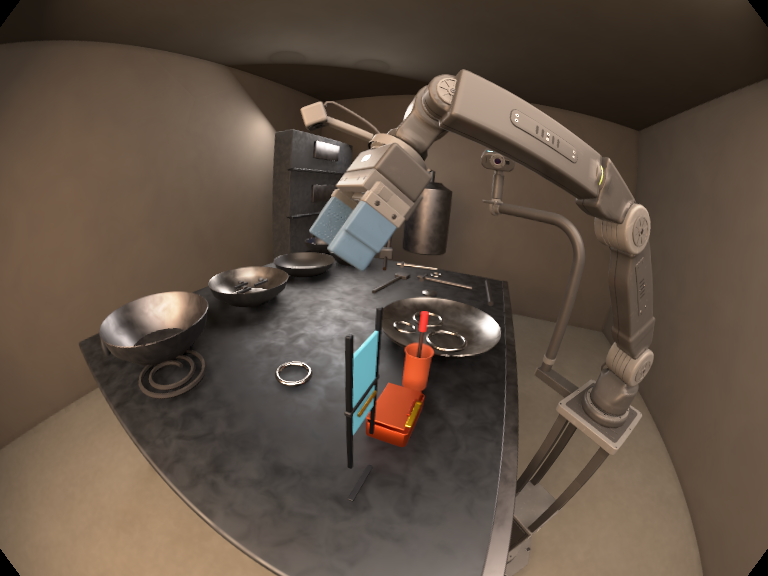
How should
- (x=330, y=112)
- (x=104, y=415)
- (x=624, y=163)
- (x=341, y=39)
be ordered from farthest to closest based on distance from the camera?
(x=330, y=112) > (x=624, y=163) > (x=341, y=39) > (x=104, y=415)

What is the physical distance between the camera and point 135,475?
817 millimetres

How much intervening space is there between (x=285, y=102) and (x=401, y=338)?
3092mm

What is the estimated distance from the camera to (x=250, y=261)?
280.5 centimetres

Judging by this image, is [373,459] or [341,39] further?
[341,39]

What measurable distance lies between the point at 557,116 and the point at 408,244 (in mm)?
2331

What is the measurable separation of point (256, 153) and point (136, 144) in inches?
52.92

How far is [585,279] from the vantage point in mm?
2730

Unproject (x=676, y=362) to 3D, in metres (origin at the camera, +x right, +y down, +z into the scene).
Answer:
(2.244, 0.572, 1.240)

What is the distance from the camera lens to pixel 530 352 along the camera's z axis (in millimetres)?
2376

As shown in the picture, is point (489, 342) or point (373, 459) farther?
point (489, 342)

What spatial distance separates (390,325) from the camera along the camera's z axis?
1.063m

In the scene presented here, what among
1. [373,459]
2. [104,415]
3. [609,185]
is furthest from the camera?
[104,415]

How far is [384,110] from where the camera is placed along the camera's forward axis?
301.9 centimetres

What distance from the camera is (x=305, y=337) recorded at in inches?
38.50

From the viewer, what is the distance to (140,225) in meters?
1.533

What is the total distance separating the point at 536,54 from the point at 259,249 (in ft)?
10.662

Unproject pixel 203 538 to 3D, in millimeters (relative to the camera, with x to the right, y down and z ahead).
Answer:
(-785, 1089, 676)

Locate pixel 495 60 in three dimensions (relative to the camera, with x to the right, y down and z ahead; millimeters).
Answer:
(915, -1867, 1630)

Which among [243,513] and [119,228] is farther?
[119,228]

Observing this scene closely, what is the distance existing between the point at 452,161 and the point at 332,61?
1725mm

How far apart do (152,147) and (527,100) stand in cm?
362.3

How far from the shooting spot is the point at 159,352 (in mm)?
620
